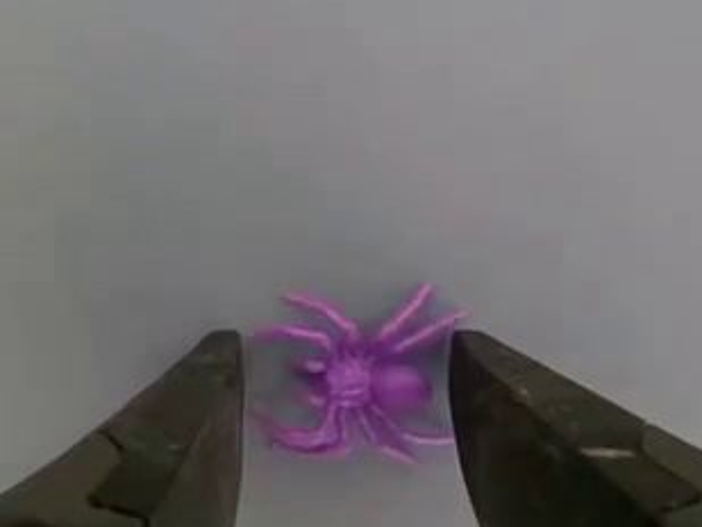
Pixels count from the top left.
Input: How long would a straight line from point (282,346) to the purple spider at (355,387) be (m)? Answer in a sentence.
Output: A straight line from point (282,346) to the purple spider at (355,387) would be 0.013 m long.
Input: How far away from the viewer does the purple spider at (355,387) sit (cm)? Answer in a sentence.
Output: Along the camera's viewing axis, the purple spider at (355,387) is 11.1 cm out.
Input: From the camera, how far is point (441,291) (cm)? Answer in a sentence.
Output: From the lens, point (441,291) is about 11.1 cm away.
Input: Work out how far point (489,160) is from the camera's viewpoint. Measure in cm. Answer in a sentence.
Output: The estimated depth of point (489,160) from the camera is 10.9 cm.
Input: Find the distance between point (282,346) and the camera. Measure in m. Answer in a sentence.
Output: From the viewpoint of this photo, point (282,346) is 0.108 m away.
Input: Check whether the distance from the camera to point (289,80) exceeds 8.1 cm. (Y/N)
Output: Y
